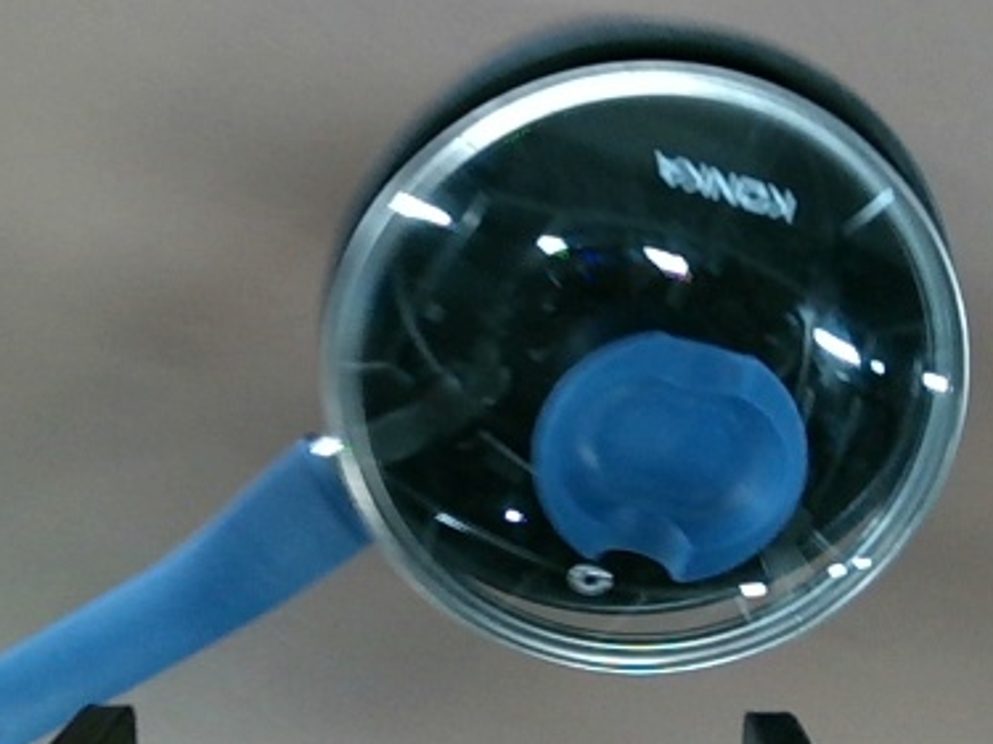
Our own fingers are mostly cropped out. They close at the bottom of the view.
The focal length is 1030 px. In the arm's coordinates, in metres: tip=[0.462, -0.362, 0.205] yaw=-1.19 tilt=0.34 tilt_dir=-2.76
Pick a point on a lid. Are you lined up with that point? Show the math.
Lid: at (644, 319)
Spot straight below the gripper: (466, 415)
Error right in the image: about 0.044 m
Error up in the image: about 0.027 m
Image right, in the arm's axes = (cos(yaw), sin(yaw)) = (cos(-1.19), sin(-1.19)) = (0.372, -0.928)
Image up, in the arm's axes = (-sin(yaw), cos(yaw)) = (0.928, 0.372)
Move = error right * image right + error up * image up = 0.044 * (0.372, -0.928) + 0.027 * (0.928, 0.372) = (0.041, -0.031) m
New position = tip + move = (0.462, -0.362) + (0.041, -0.031) = (0.503, -0.393) m
Length of the move = sqrt(0.041^2 + (-0.031)^2) = 0.051 m
Lined up (within 0.02 m)? 0.051 >= 0.02, so no
